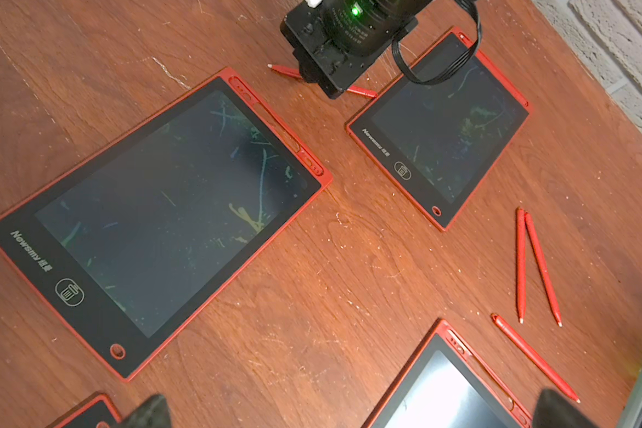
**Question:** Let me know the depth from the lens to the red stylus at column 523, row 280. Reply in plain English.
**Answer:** I'd say 38.0 cm.

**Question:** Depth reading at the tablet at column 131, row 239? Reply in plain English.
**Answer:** Maybe 28.5 cm.

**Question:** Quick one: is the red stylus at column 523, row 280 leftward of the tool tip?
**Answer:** no

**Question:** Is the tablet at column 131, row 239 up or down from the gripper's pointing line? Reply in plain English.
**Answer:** Go down.

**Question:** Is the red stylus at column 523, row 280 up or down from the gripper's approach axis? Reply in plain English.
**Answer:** Shift down.

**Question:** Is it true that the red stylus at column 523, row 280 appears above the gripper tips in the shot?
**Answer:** Yes.

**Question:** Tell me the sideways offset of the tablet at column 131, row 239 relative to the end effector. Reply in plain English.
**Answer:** Approximately 17.4 cm to the left.

